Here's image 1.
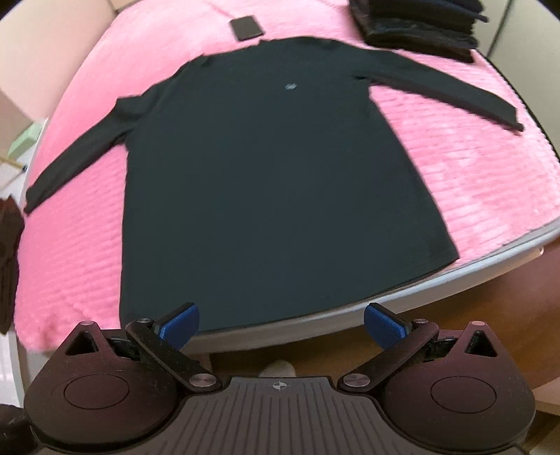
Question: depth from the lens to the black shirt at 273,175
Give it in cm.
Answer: 41.2 cm

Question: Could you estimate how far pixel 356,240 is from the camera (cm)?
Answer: 36.4 cm

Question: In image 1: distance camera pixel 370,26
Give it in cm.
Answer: 46.5 cm

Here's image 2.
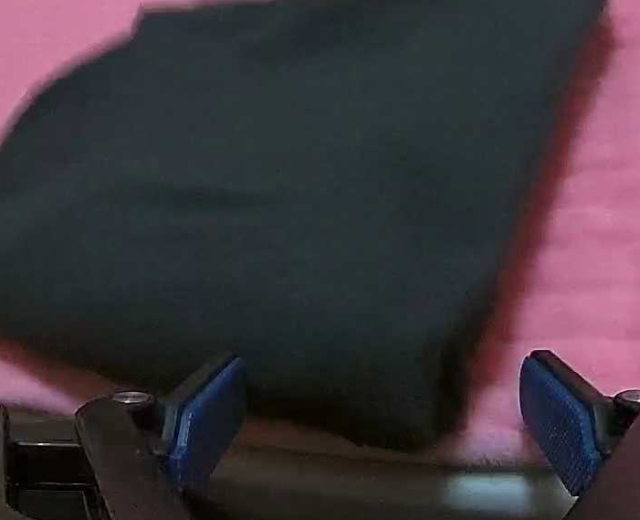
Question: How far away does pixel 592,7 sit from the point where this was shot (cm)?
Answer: 22.5 cm

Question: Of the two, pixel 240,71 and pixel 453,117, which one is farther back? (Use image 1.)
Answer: Pixel 240,71

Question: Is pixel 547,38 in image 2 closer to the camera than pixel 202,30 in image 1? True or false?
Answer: True

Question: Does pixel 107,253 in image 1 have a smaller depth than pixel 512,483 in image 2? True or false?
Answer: False

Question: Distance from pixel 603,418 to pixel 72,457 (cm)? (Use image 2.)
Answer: 7.6 cm

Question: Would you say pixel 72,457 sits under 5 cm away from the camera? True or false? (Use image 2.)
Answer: False

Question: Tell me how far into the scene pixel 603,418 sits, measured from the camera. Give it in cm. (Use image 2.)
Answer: 9.4 cm

